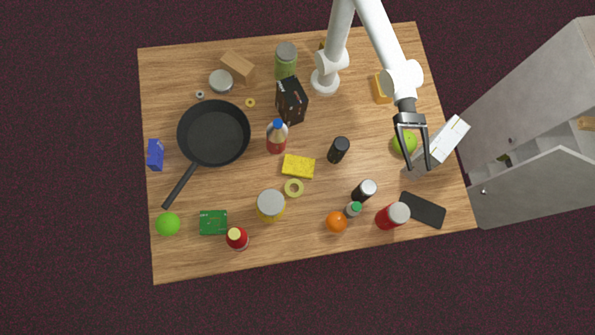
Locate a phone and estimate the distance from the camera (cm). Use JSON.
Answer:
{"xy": [424, 210], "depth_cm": 125.4}

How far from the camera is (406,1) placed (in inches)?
93.30

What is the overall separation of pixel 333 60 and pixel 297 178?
0.392m

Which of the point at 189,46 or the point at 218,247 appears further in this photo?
the point at 189,46

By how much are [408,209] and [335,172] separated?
0.909 ft

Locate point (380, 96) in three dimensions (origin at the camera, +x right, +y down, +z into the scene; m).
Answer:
(0.288, -0.244, 1.306)

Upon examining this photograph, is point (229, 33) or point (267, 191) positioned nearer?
point (267, 191)

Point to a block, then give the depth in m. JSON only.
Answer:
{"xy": [238, 67], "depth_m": 1.277}

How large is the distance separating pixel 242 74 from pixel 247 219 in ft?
1.591

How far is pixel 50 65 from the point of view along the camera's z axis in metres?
2.044

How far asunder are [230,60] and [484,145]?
1.318 m

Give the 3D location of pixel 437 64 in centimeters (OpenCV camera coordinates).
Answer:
(83.5, -61.3, 225.7)

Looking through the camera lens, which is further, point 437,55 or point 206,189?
point 437,55

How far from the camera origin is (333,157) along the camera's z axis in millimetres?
1219

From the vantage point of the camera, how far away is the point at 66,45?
208.5 cm

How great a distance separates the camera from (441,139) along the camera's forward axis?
1097 mm

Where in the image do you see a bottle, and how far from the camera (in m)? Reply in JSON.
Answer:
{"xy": [352, 209], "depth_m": 1.127}

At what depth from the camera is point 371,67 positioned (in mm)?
1403

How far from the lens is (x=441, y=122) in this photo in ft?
4.469

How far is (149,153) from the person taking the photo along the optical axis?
116.0 cm
